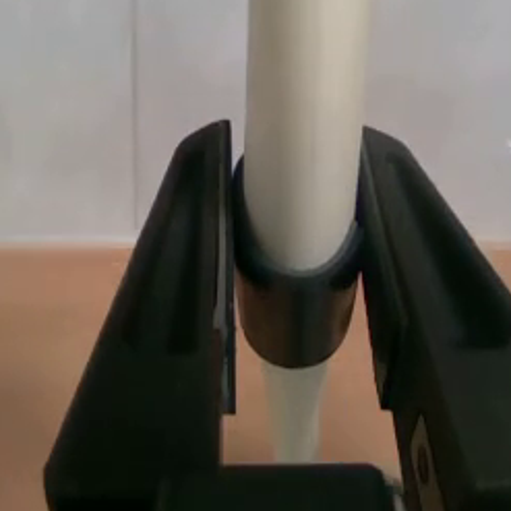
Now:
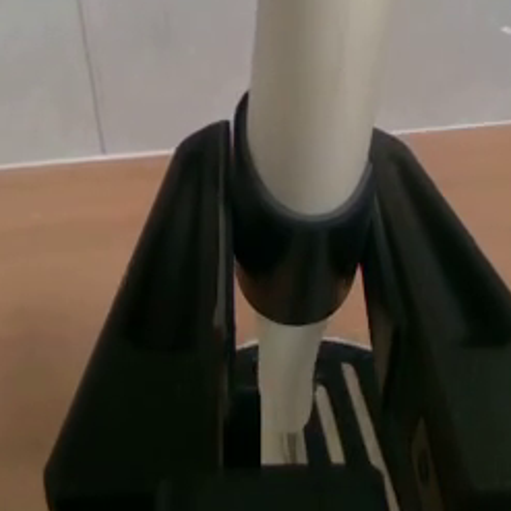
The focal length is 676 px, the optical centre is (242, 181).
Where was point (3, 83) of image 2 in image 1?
[54, 159]
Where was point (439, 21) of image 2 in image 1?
[460, 144]
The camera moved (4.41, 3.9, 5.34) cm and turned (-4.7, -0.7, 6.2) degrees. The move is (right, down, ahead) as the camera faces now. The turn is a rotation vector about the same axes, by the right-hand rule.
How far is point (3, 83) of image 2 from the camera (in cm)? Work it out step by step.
Match in image 1: (54, 159)
Lens distortion: small
With the camera's turn undone = (54, 159) rotated by (4.7, 0.7, -6.2) degrees = (58, 124)
Parallax in x = 58 − 3 = 55 px
Pixels from centre = 58 − 242 = -184 px
Depth = (focal length × move right − pixels from centre × move ahead) / parallax = (676 × 4.41 − (-184) × 5.34) / 55 = (2981.16 − (-982.56)) / 55 = 3963.72 / 55 = 72.1 cm
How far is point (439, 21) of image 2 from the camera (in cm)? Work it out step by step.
Match in image 1: (460, 144)
Lens distortion: small
With the camera's turn undone = (460, 144) rotated by (4.7, 0.7, -6.2) degrees = (463, 64)
Parallax in y = 64 − 21 = 43 px
Pixels from centre = 64 − 181 = -117 px
Depth = (focal length × move down − pixels from centre × move ahead) / parallax = (676 × 3.9 − (-117) × 5.34) / 43 = (2636.4 − (-624.78)) / 43 = 3261.18 / 43 = 75.8 cm
